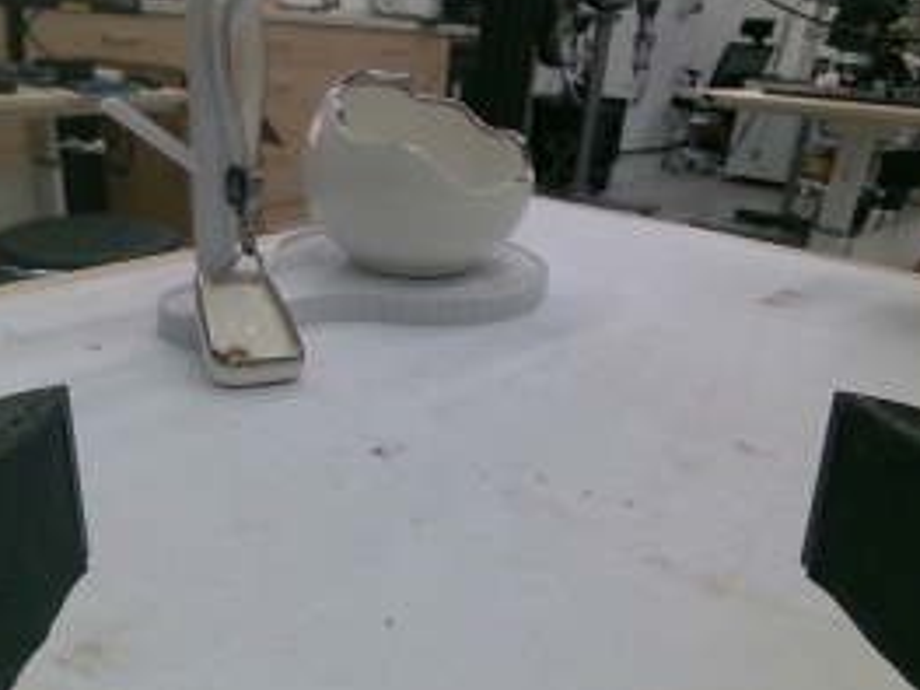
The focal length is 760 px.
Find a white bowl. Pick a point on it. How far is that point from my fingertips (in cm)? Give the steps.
Where the fingertips would meet: pixel (432, 428), depth ≈ 11.4 cm
White bowl: pixel (414, 176), depth ≈ 38.8 cm
Forward = object depth − fingertip depth = 38.8 − 11.4 = 27.4 cm
Right of the fingertips ≈ 1.4 cm
Down from the fingertips ≈ -11.0 cm
Total distance = √(forward² + right² + down²) = √(27.4² + 1.4² + (-11.0)²) = 29.6 cm
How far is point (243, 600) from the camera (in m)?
0.203
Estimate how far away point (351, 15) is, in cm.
270.1
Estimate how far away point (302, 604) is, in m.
0.204
